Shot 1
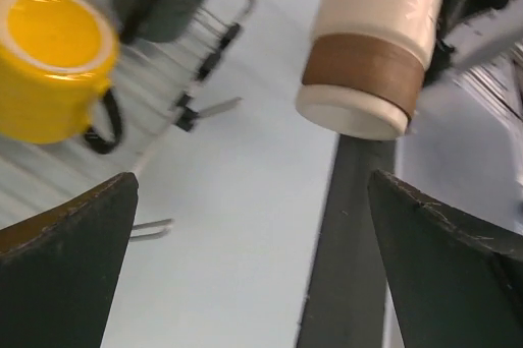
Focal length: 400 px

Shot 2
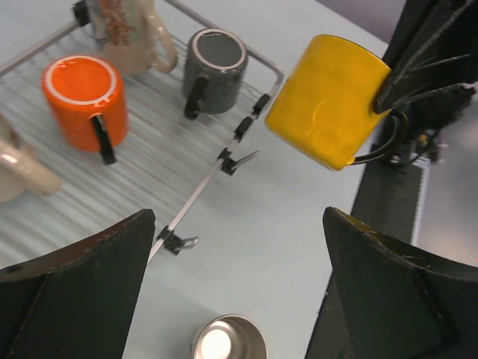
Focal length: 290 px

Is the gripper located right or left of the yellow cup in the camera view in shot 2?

left

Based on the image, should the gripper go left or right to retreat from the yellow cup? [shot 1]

right

